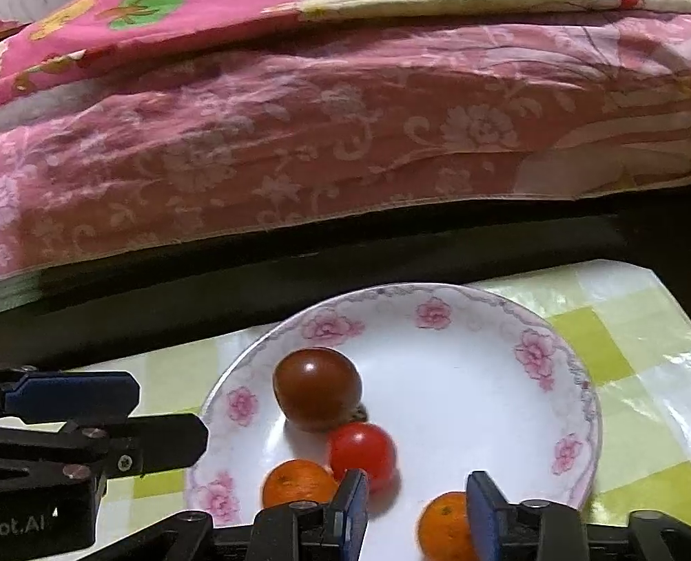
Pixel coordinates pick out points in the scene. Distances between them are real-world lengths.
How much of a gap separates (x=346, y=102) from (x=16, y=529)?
0.257 m

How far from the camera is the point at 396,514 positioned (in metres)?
0.201

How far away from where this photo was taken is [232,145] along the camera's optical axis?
292 mm

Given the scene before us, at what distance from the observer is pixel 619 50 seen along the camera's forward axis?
0.855 feet

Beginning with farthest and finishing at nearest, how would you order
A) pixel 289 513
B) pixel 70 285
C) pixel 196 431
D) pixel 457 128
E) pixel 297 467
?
pixel 70 285 > pixel 457 128 > pixel 297 467 > pixel 196 431 > pixel 289 513

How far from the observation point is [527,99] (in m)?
0.268

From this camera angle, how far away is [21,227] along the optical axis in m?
0.312

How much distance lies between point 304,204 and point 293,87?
0.072 meters

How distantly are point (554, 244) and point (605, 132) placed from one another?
0.079 m

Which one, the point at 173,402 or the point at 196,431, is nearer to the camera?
the point at 196,431

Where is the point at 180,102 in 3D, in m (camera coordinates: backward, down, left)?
(-0.298, -0.114, 0.106)

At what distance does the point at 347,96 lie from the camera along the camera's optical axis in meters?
0.279

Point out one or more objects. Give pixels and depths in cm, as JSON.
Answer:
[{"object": "green-checked cloth", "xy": [678, 424], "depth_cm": 19.8}, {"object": "red cherry tomato", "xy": [361, 453], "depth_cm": 20.2}, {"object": "white floral plate", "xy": [471, 369], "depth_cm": 25.0}, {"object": "dark brown-red tomato", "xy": [316, 388], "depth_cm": 23.0}]

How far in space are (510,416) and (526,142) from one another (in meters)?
0.158

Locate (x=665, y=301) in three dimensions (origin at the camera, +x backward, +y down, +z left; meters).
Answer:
(-0.260, 0.007, -0.188)

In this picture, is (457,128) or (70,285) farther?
(70,285)

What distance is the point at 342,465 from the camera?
203 millimetres

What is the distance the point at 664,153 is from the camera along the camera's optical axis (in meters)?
0.273
